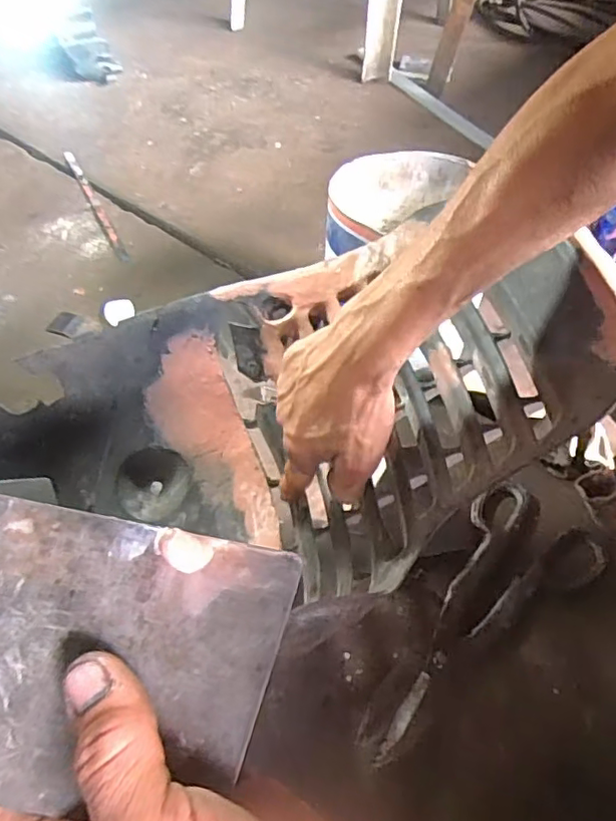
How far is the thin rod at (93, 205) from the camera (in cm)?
84.1
